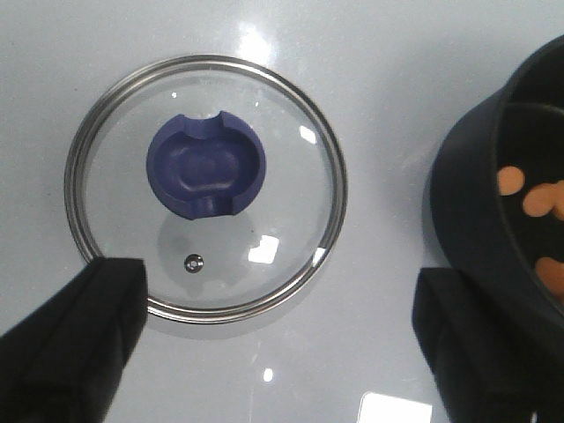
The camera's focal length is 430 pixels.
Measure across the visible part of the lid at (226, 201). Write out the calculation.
Actual size ≈ 17.7 cm
Opposite edges: (100, 99), (313, 272)
Size in pixels = √((313 - 100)² + (272 - 99)²) = 274 px
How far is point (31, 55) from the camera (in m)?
0.287
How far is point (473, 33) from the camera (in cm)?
32.2
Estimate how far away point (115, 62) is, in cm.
29.2
